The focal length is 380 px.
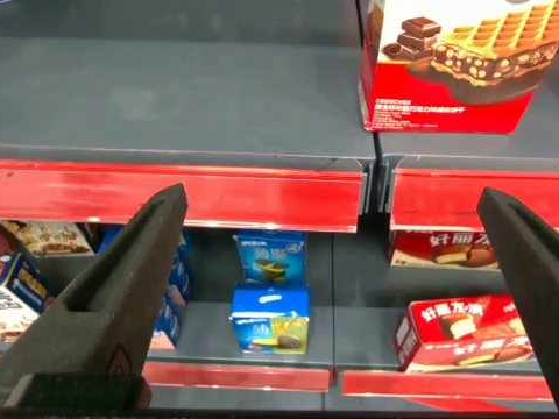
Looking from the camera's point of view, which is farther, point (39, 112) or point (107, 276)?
point (39, 112)

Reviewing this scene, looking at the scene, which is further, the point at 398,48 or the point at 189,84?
the point at 189,84

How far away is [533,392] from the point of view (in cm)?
52.0

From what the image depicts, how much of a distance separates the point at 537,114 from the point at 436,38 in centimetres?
11.6

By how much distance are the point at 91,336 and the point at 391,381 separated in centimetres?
55.5

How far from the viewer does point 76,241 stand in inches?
25.95

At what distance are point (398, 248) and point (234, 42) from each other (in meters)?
0.418

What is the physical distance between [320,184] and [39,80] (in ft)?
0.778

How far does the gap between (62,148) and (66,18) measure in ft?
0.636

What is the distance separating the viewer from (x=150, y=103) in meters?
0.279

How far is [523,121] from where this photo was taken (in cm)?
24.7

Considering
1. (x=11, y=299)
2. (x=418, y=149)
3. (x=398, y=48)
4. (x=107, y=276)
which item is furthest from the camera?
(x=11, y=299)

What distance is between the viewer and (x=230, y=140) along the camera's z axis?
0.250 metres

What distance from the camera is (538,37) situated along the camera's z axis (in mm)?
189

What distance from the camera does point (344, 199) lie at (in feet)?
0.773

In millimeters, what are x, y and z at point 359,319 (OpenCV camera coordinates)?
(125, 171, 583)

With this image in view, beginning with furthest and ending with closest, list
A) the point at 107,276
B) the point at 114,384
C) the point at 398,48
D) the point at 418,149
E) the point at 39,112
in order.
the point at 39,112 → the point at 418,149 → the point at 398,48 → the point at 107,276 → the point at 114,384

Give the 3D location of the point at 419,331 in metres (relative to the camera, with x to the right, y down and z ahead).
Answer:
(0.178, 0.154, 0.466)

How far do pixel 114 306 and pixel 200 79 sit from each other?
24.8 centimetres

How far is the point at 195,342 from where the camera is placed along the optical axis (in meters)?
0.573

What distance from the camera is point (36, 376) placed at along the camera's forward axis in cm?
6.4

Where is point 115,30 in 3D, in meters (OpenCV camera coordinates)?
(-0.146, -0.161, 0.350)

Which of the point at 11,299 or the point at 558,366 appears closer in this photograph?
the point at 558,366
